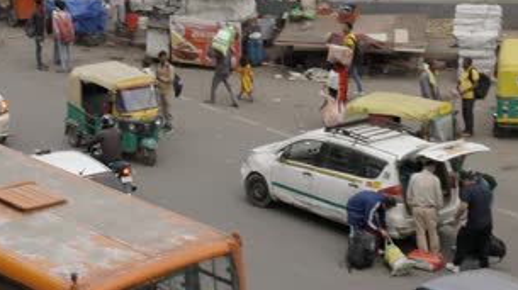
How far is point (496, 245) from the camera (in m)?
17.88
